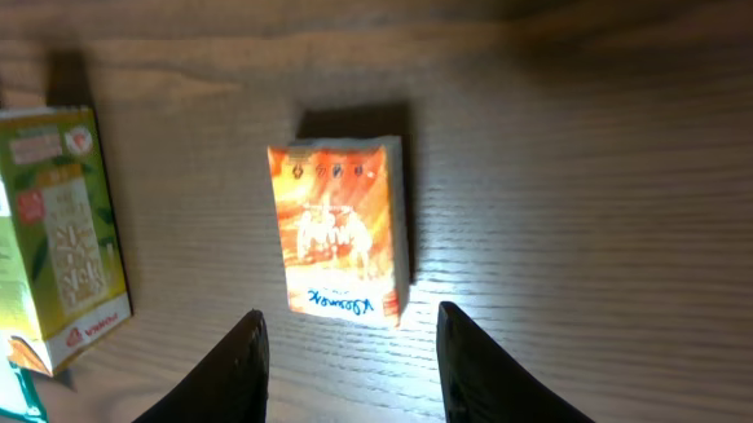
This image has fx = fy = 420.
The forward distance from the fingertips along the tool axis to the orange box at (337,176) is 0.069 meters.
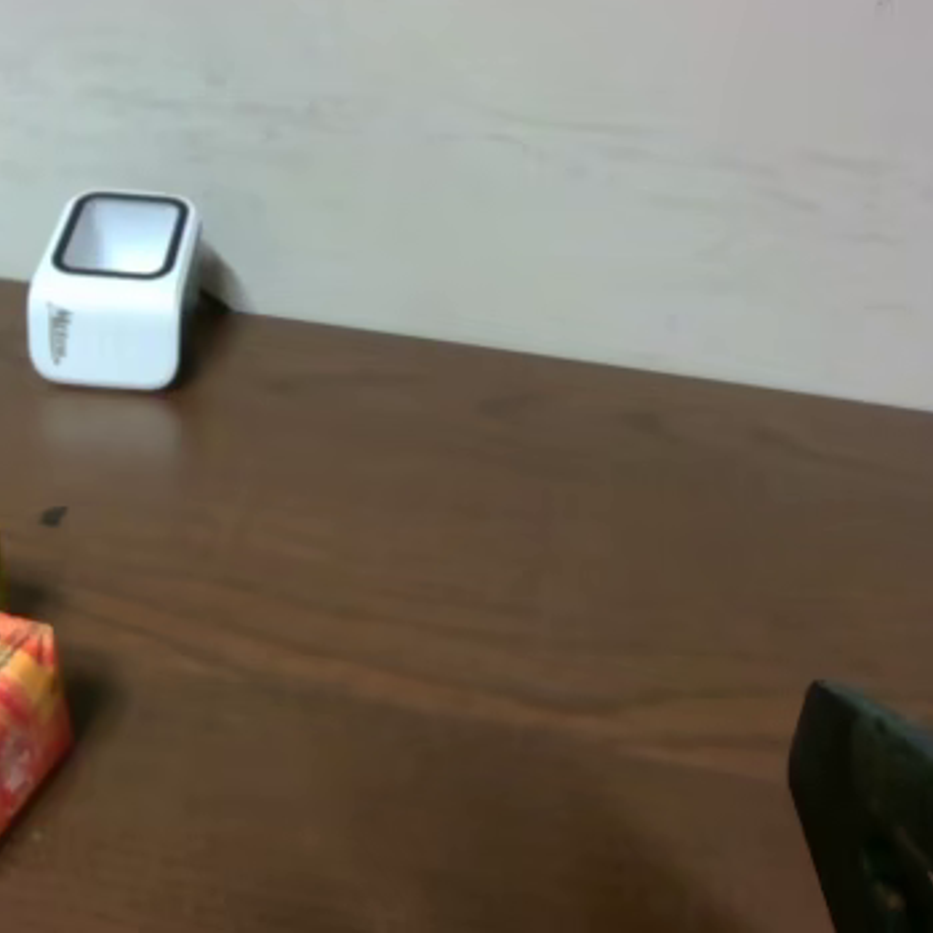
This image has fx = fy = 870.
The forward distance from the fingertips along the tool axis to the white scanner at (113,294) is 0.405 meters.
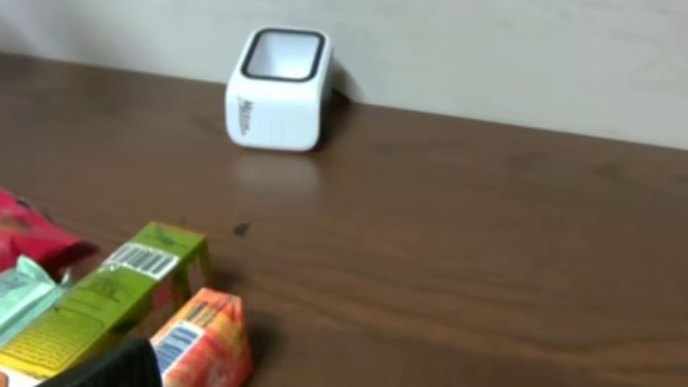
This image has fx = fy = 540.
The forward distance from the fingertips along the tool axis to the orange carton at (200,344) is 0.116 meters.
